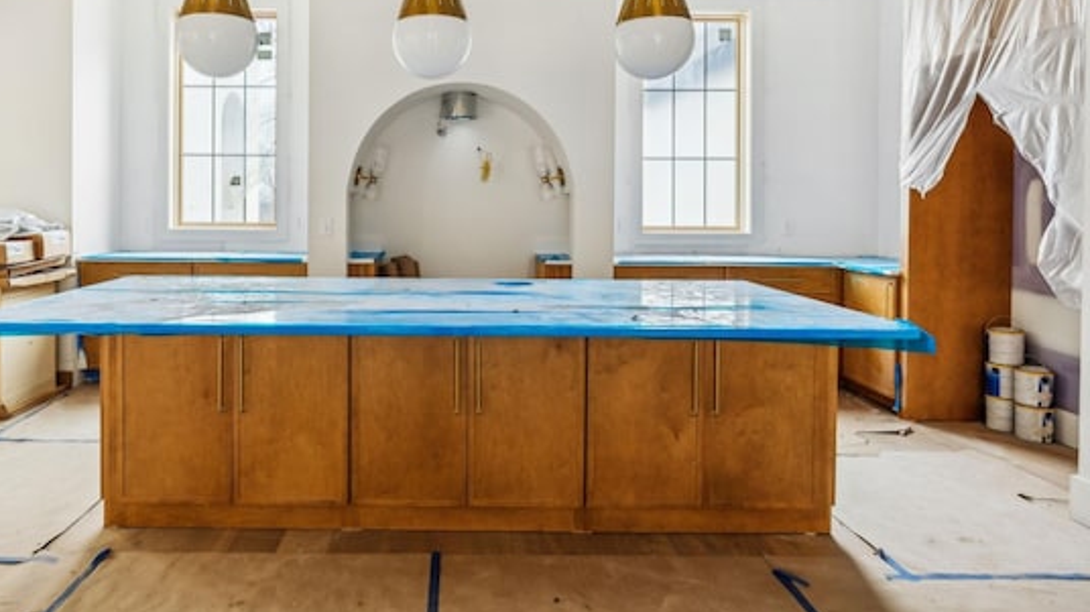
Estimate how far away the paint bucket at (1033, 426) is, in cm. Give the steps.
Edge pixels: (1013, 423), (1054, 423)
True size: about 23.7 cm
Size in pixels = 1054 - 1013 = 41 px
Focal length: about 710 px
Distance from the camera = focal length * true size / size in pixels = 710 * 23.7 / 41 = 410.4 cm
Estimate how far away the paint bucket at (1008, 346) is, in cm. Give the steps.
Edge pixels: (1004, 325), (1004, 365)
True size: about 24.1 cm
Size in pixels = 365 - 325 = 40 px
Distance from the camera = focal length * true size / size in pixels = 710 * 24.1 / 40 = 427.8 cm
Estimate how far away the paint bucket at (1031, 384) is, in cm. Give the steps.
Edge pixels: (1033, 365), (1033, 407)
True size: about 24.5 cm
Size in pixels = 407 - 365 = 42 px
Distance from the camera = focal length * true size / size in pixels = 710 * 24.5 / 42 = 414.2 cm
